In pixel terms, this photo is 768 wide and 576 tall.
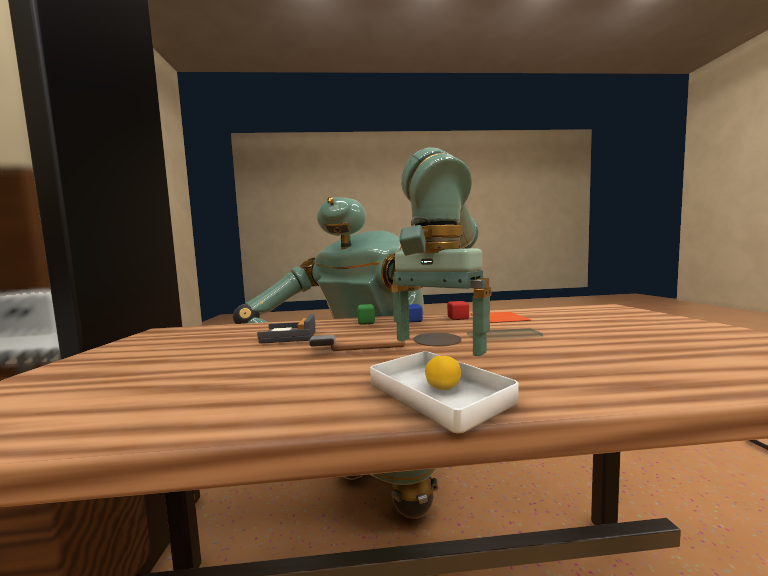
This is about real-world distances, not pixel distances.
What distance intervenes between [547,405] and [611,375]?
168 mm

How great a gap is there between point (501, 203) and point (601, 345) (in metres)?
7.693

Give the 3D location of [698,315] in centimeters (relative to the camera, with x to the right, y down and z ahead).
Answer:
(432.9, 37.9, 430.3)

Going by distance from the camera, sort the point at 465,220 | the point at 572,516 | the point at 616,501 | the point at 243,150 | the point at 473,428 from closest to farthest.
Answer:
the point at 473,428 → the point at 465,220 → the point at 616,501 → the point at 572,516 → the point at 243,150

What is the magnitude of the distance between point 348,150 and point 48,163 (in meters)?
7.080

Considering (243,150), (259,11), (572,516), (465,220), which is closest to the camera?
(465,220)

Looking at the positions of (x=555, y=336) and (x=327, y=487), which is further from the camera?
(x=327, y=487)

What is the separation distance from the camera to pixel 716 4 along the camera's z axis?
145.25 inches

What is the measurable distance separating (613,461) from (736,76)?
665.6 cm

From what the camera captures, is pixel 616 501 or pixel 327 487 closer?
pixel 616 501

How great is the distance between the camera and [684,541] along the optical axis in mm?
1035

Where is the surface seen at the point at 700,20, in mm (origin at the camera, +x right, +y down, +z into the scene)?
(3992, -3374, 3943)

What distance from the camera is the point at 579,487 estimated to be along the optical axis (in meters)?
1.287

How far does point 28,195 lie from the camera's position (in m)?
0.784

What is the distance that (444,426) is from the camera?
35.2 centimetres

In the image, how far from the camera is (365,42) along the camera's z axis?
4105 mm

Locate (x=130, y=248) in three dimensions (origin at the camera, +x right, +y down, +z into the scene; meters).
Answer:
(-0.789, -0.123, 0.973)

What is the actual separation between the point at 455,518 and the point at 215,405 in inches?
44.09

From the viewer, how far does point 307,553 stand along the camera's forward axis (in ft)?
3.427

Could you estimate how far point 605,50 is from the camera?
4468 mm

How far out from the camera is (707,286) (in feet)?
16.526

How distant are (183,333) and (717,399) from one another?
1115mm

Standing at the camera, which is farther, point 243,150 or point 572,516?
point 243,150
